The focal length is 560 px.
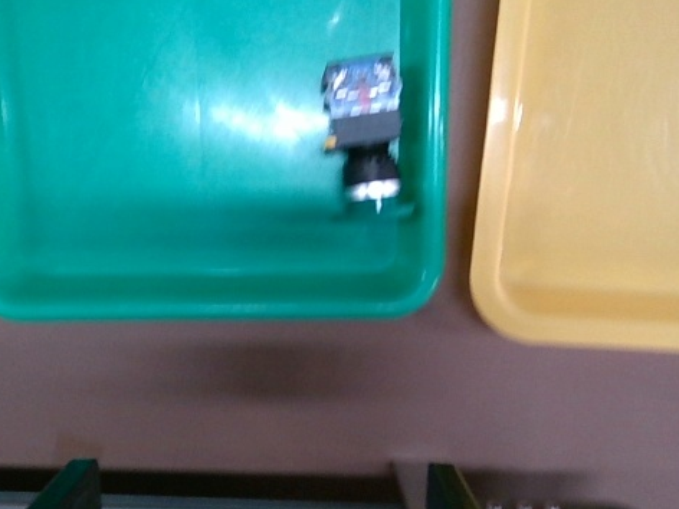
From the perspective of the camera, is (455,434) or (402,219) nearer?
(402,219)

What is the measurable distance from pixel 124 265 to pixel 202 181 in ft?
0.211

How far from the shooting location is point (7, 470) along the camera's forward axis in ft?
1.058

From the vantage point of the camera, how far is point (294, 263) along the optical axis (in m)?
0.307

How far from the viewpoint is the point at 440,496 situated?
0.132 metres

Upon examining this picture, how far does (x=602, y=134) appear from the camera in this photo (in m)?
0.304

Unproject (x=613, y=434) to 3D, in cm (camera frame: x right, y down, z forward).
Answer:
(16.2, 10.7, 33.5)

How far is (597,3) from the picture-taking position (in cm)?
29.3

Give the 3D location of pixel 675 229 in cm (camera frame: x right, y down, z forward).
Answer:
(18.3, -1.3, 31.4)

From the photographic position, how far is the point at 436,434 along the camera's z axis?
330mm

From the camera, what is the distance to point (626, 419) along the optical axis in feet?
1.093

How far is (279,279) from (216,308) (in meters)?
0.038

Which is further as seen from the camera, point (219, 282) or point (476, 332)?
point (476, 332)

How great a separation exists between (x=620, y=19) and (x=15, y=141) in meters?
0.323

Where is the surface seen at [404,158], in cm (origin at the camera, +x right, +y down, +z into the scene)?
(3.4, -5.0, 29.5)

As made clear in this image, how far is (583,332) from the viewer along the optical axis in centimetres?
29.3

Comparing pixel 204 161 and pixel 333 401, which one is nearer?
pixel 204 161

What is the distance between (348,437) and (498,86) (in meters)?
0.209

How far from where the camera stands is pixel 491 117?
273 millimetres

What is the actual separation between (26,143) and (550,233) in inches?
11.36

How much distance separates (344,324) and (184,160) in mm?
126
